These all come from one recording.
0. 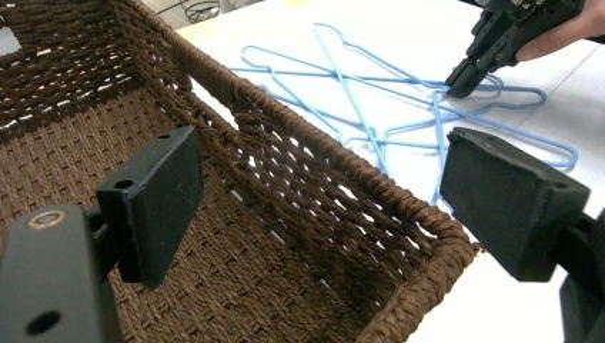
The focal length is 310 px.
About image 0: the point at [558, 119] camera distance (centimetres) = 33.8
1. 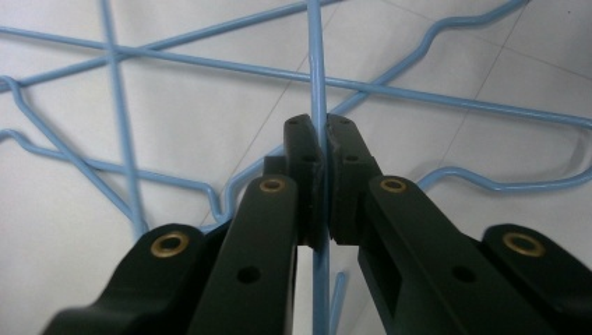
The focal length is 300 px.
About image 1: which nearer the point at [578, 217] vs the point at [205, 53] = point at [578, 217]
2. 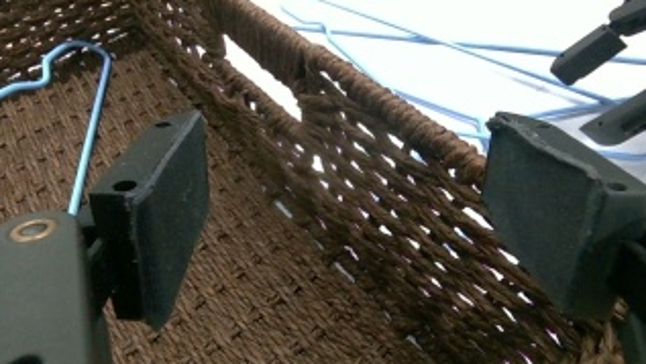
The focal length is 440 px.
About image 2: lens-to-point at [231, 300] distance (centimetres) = 22.5
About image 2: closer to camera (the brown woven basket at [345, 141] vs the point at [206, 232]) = brown woven basket at [345, 141]
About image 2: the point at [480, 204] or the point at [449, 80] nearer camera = point at [480, 204]
